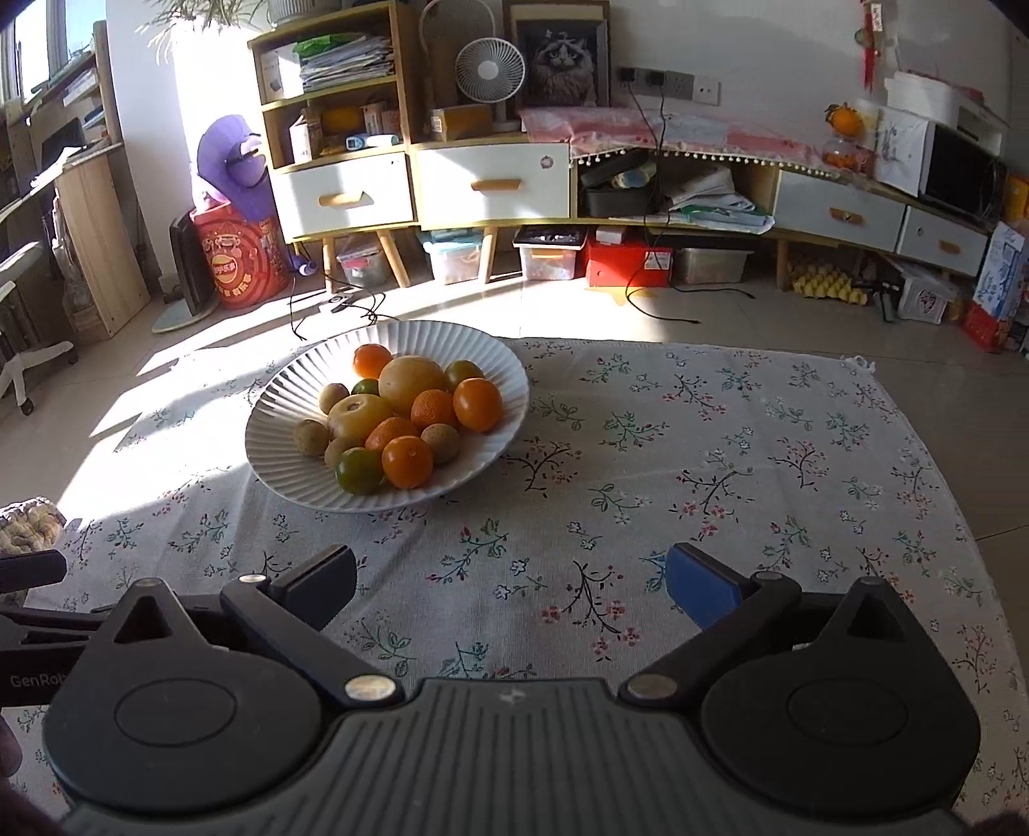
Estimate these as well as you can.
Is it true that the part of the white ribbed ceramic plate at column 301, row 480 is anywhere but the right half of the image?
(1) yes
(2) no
1
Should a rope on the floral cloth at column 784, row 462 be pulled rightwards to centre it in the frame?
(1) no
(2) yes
1
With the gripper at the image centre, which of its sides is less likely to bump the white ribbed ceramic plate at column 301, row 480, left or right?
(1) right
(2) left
1
